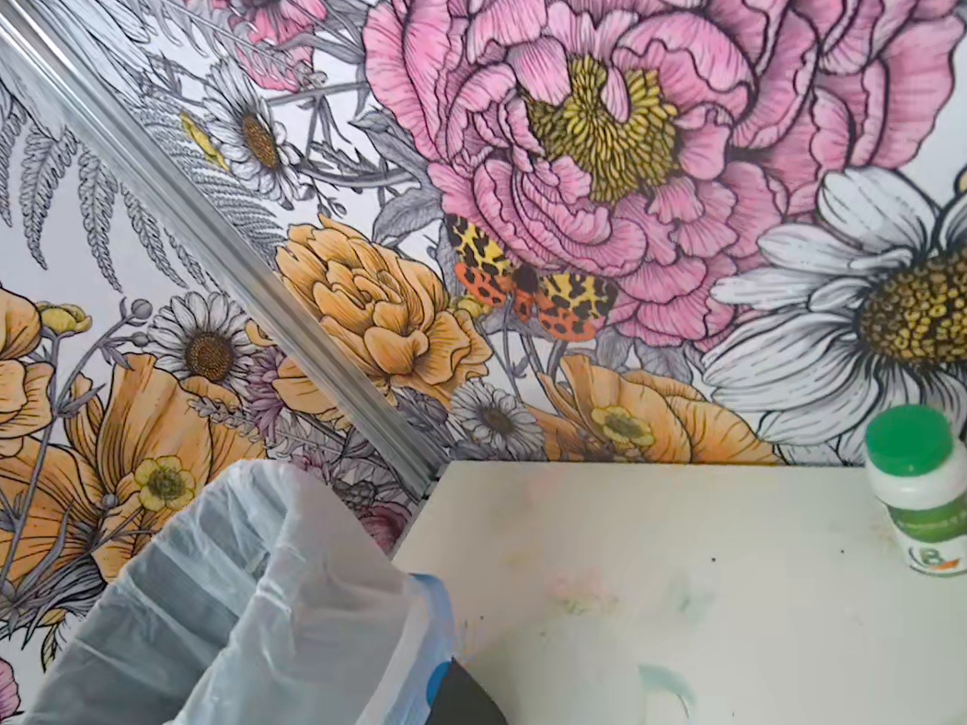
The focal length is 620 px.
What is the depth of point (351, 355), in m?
0.761
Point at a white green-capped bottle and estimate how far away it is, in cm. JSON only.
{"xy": [917, 465], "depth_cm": 33.8}
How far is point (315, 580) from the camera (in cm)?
33.2
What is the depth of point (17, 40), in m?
0.579
